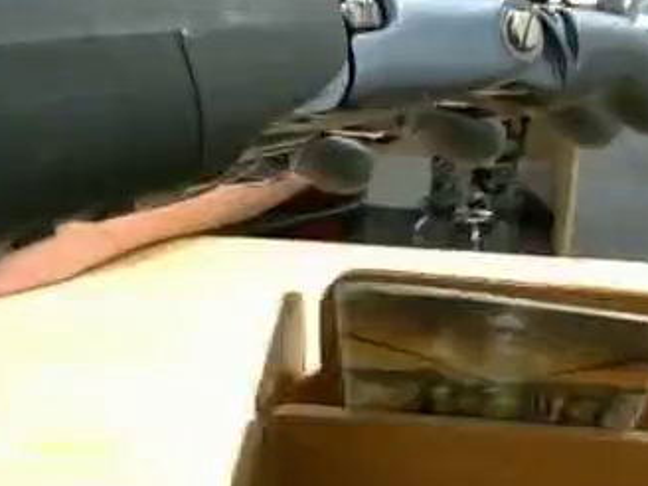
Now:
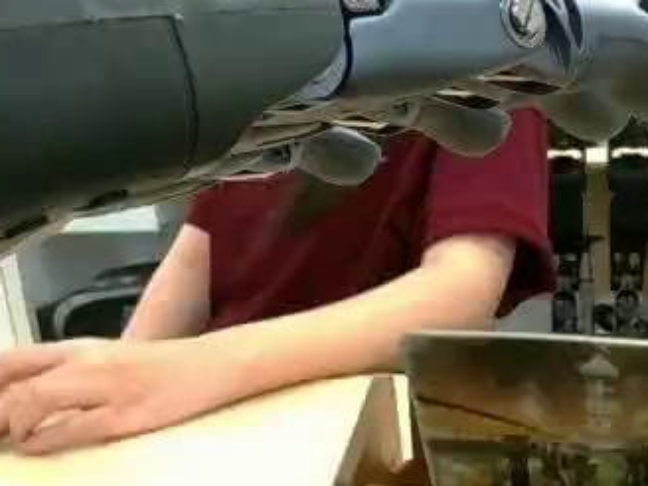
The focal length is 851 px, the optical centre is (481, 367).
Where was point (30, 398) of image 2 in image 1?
out of view
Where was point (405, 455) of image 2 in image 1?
[314, 364]
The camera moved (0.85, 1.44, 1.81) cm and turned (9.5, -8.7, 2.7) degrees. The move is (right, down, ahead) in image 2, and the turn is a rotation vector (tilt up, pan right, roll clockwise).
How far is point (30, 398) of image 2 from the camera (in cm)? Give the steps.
In image 1: out of view, so can't triangulate
Depth ≈ 47.6 cm
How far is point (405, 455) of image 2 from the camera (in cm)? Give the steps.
In image 1: (314, 364)
Lens distortion: small
Without the rotation = (314, 364) rotated by (-9.5, 8.7, -2.7) degrees = (448, 510)
Parallax in y = 510 − 455 = 55 px
Pixels from centre = 510 − 367 = 143 px
Depth = (focal length × move down − pixels from centre × move ahead) / parallax = (851 × 1.44 − 143 × 1.81) / 55 = (1225.44 − 258.83) / 55 = 966.61 / 55 = 17.6 cm
